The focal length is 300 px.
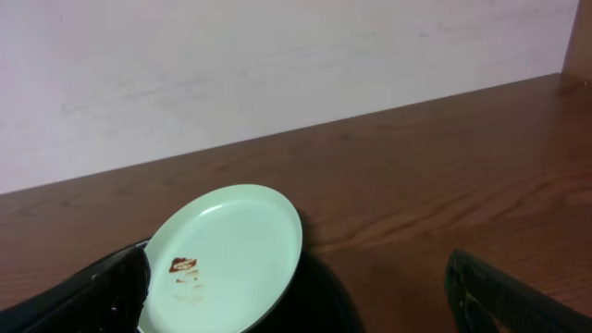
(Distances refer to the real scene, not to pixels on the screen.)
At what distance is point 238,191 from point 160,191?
8.78 inches

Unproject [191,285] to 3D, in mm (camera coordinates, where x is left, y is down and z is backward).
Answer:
(103, 121, -301)

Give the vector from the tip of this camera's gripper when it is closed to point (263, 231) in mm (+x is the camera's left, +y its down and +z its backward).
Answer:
(32, 36, -224)

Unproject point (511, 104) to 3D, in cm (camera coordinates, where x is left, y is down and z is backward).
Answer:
(-38.7, -10.8, -52.7)

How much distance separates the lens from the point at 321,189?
42.1 cm

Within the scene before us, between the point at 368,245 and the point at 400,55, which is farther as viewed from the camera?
the point at 400,55

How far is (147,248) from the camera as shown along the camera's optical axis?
0.33 meters

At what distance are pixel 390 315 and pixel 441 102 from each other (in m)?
0.47

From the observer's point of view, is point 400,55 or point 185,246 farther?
point 400,55

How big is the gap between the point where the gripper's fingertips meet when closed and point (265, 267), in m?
0.20

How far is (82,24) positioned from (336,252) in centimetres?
54.7

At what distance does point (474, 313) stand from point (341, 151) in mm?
426

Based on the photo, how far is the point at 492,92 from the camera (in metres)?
0.58

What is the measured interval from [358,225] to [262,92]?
0.33m

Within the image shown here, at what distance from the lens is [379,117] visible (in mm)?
584

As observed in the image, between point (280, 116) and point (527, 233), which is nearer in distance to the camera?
point (527, 233)

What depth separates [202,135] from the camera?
1.986 feet

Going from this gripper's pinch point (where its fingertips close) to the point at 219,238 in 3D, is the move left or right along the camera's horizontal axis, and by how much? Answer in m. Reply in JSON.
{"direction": "left", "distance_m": 0.082}

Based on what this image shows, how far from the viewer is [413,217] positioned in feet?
1.11

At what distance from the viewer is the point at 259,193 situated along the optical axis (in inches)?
13.48

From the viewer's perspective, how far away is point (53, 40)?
0.51 metres

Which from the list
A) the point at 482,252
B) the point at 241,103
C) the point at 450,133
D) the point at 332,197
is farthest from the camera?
the point at 241,103

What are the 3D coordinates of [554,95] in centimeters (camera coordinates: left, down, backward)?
(-46.0, -12.2, -52.3)

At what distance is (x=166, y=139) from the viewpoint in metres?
0.60

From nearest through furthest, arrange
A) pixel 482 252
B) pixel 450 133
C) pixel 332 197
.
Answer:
pixel 482 252 < pixel 332 197 < pixel 450 133

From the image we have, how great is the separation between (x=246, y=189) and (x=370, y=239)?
15.0 centimetres

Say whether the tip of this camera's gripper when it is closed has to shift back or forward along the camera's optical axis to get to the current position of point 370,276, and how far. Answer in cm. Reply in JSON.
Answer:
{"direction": "forward", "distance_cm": 19.1}
